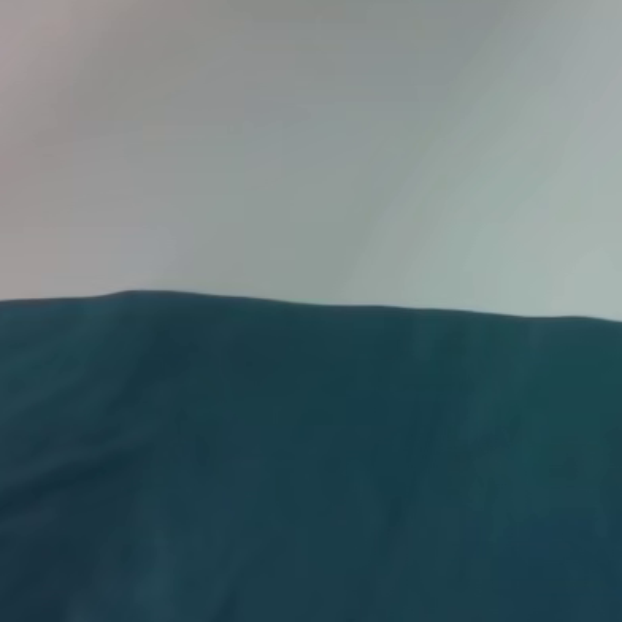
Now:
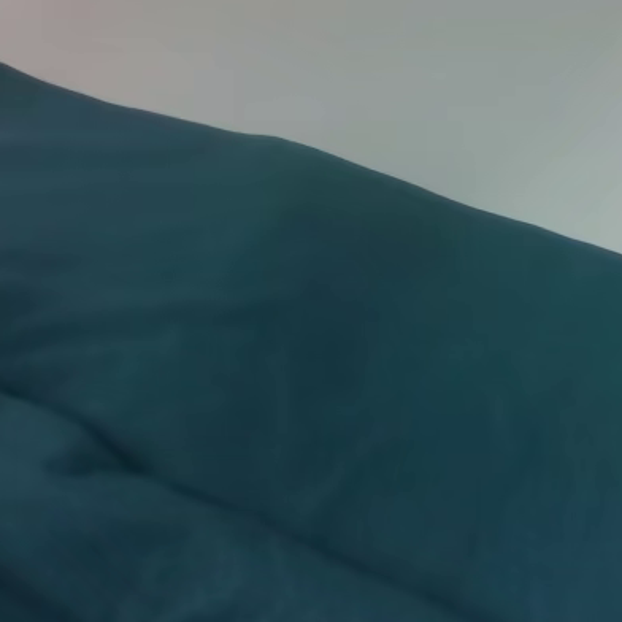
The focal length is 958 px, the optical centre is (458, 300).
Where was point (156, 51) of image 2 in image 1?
[17, 243]
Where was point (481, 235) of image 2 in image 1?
[332, 327]
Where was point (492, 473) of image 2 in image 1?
[365, 545]
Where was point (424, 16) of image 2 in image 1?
[259, 144]
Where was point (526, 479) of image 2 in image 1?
[396, 542]
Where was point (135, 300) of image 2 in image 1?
[17, 477]
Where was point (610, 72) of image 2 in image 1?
[432, 148]
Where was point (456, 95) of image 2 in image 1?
[296, 207]
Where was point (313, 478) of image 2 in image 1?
[198, 597]
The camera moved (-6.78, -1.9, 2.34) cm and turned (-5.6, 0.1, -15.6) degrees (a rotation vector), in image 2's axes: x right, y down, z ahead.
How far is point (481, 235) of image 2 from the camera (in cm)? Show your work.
Same point in image 1: (332, 327)
Lens distortion: small
With the camera's turn undone = (332, 327) rotated by (5.6, -0.1, 15.6) degrees = (340, 199)
Shift in x = 340 - 481 = -141 px
Pixels from centre = 340 - 458 = -118 px
Depth = (focal length · move right - pixels from centre · move ahead) / shift = (958 · (-6.78) - (-118) · 2.34) / (-141) = (-6495.24 - (-276.12)) / (-141) = -6219.12 / (-141) = 44.1 cm
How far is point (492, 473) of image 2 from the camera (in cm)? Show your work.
Same point in image 1: (365, 545)
Lens distortion: small
With the camera's turn undone = (365, 545) rotated by (5.6, -0.1, 15.6) degrees = (316, 415)
Shift in x = 316 - 492 = -176 px
Pixels from centre = 316 - 458 = -142 px
Depth = (focal length · move right - pixels from centre · move ahead) / shift = (958 · (-6.78) - (-142) · 2.34) / (-176) = (-6495.24 - (-332.28)) / (-176) = -6162.96 / (-176) = 35.0 cm
